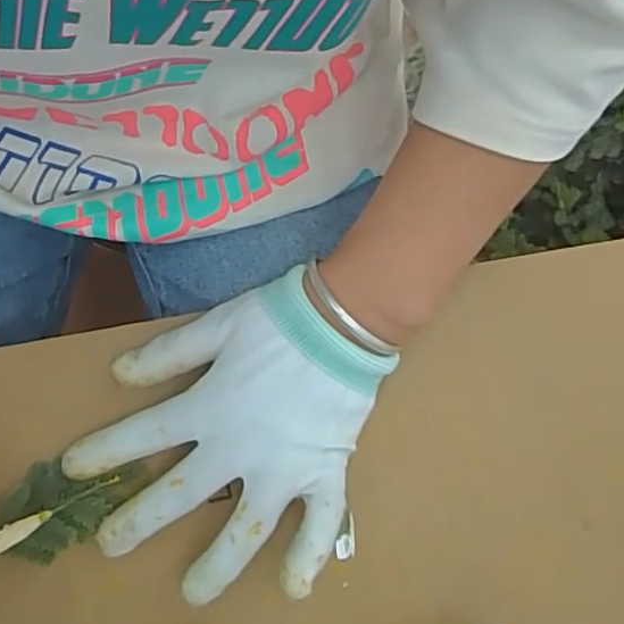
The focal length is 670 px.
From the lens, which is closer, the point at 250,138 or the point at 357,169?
the point at 250,138

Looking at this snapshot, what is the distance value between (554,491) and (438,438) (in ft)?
0.212

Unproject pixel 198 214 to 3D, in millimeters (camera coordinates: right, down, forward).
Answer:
(-66, -57, 374)

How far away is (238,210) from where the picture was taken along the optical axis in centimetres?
37.7

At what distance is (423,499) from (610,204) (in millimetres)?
511

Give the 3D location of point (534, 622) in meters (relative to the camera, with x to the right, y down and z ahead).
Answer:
(0.104, 0.148, 0.383)

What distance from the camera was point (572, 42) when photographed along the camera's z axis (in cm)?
28.8

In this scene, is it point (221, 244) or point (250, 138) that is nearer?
point (250, 138)

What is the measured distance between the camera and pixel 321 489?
33.5 centimetres

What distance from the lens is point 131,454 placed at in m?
0.343

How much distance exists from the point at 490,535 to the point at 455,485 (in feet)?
0.094

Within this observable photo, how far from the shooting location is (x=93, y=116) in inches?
13.13

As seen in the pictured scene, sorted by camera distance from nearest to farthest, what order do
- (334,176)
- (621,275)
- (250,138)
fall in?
(250,138), (334,176), (621,275)

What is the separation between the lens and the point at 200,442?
34.5 centimetres

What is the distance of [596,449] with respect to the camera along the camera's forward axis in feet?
1.326

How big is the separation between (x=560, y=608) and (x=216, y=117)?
30.0cm

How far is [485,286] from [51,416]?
252 millimetres

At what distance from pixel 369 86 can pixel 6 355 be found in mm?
269

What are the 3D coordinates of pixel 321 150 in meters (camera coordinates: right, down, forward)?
(0.004, -0.095, 0.383)

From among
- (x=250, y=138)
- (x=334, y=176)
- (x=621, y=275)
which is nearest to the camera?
(x=250, y=138)

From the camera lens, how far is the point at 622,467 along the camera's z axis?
15.92 inches

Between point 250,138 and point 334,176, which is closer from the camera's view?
point 250,138

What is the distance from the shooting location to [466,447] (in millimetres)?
390
